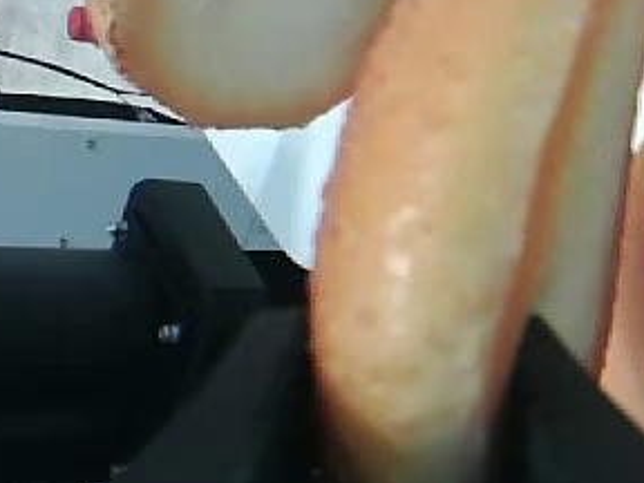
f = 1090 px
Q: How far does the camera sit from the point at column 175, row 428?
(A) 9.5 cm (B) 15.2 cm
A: (A)
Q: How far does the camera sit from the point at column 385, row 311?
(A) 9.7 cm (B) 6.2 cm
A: (A)
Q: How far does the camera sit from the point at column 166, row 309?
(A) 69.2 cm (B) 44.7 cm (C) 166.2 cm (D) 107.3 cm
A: (B)
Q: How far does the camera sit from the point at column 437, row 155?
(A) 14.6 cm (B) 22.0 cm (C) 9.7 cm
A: (C)
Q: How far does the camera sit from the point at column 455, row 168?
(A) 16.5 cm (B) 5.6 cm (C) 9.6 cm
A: (C)
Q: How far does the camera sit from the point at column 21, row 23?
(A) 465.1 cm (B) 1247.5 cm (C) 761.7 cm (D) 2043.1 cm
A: (A)
